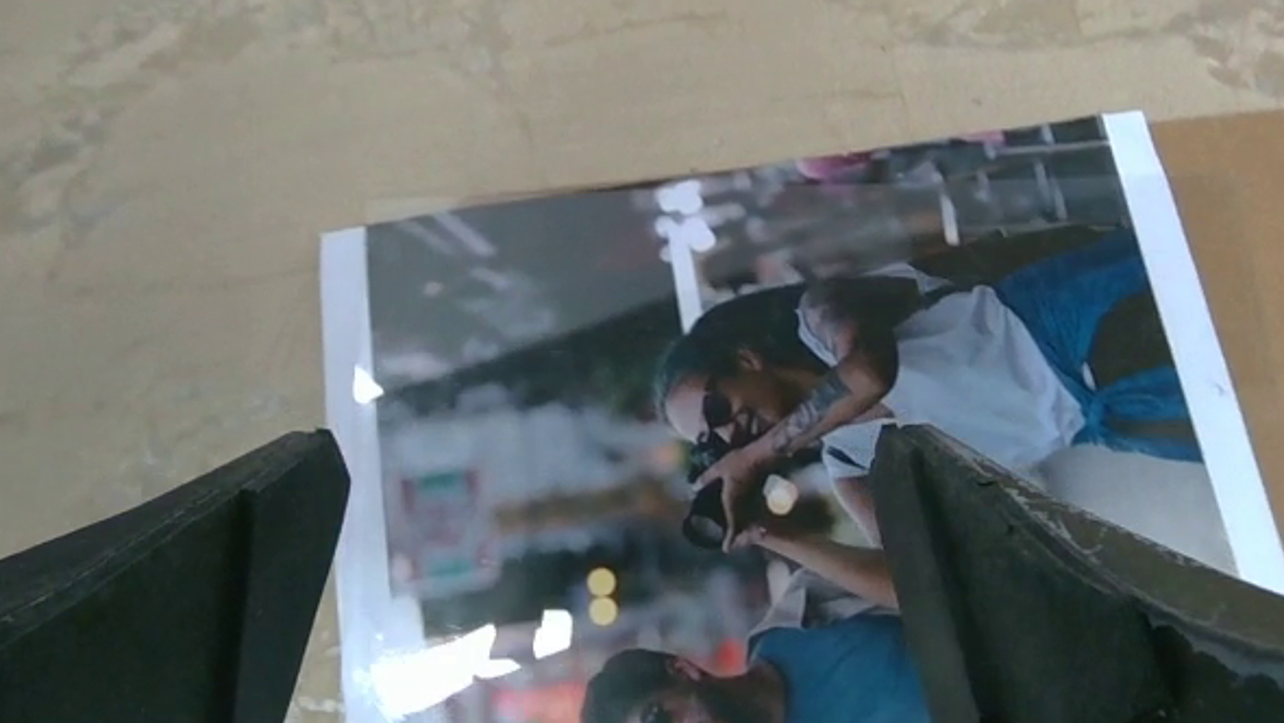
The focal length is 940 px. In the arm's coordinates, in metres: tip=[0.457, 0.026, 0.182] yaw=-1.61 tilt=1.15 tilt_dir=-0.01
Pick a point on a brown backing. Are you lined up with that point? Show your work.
Brown backing: at (1239, 166)
Spot straight below the gripper: (654, 526)
Offset right in the picture ~ 0.207 m
Offset up in the picture ~ 0.125 m
Picture right, in the arm's axes = (cos(yaw), sin(yaw)) = (cos(-1.61), sin(-1.61)) = (-0.039, -0.999)
Picture up, in the arm's axes = (-sin(yaw), cos(yaw)) = (0.999, -0.039)
Move = offset right * picture right + offset up * picture up = 0.207 * (-0.039, -0.999) + 0.125 * (0.999, -0.039) = (0.117, -0.212) m
New position = tip + move = (0.457, 0.026) + (0.117, -0.212) = (0.574, -0.186) m
Length of the move = sqrt(0.117**2 + (-0.212)**2) = 0.242 m
Lined up (within 0.02 m)? 0.242 >= 0.02, so no
